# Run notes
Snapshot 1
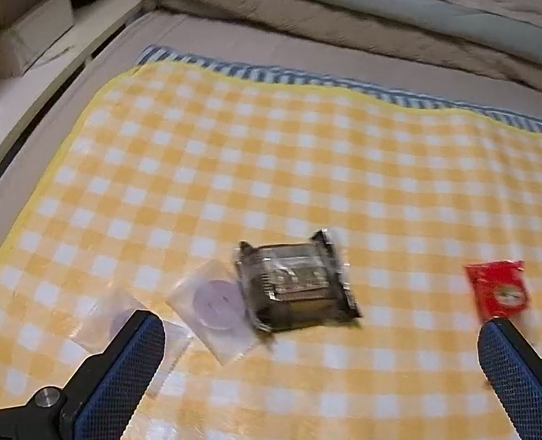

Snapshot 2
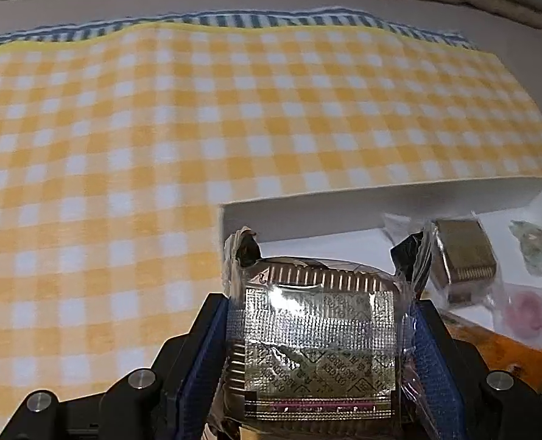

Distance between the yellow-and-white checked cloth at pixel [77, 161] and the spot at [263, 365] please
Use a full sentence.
Measured in 3D, the distance from the yellow-and-white checked cloth at pixel [77, 161] to the spot at [263, 365] is 8.9in.

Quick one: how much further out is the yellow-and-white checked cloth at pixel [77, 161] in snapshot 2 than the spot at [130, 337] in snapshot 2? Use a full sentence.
The yellow-and-white checked cloth at pixel [77, 161] in snapshot 2 is more remote from the camera than the spot at [130, 337] in snapshot 2 by 2.2in.

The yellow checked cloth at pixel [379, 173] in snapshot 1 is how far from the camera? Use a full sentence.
Measured from the camera, the yellow checked cloth at pixel [379, 173] in snapshot 1 is 16.2in away.

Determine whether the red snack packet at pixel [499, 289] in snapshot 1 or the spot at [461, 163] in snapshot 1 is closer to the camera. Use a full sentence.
Between the red snack packet at pixel [499, 289] in snapshot 1 and the spot at [461, 163] in snapshot 1, the one more in the foreground is the red snack packet at pixel [499, 289] in snapshot 1.

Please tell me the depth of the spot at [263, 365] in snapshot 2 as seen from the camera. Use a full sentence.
From the look of it, the spot at [263, 365] in snapshot 2 is 4.0in from the camera.

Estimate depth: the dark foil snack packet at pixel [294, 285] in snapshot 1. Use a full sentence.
The camera is separated from the dark foil snack packet at pixel [294, 285] in snapshot 1 by 11.4in.

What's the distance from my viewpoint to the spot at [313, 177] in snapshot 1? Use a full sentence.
Relative to the camera, the spot at [313, 177] in snapshot 1 sits at a depth of 15.9in.

